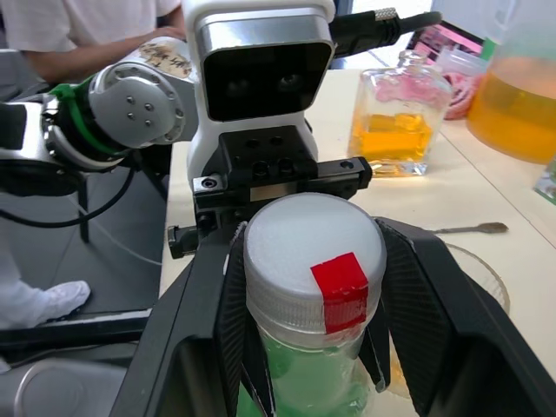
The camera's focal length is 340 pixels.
Which is nearer to us in this shot, the white cap at column 313, row 252 or the person at column 88, row 22? Reply in plain English.

When the white cap at column 313, row 252 and the person at column 88, row 22 are compared by distance to the camera, the closer is the white cap.

How far back from the lens is the long spoon at column 473, row 229 (m)? Reply in plain English.

The long spoon at column 473, row 229 has a depth from the camera of 0.36 m.

Taking 0.64 m as the threshold, is the surface at column 406, row 161 beyond it from the camera? Reply YES or NO.

NO

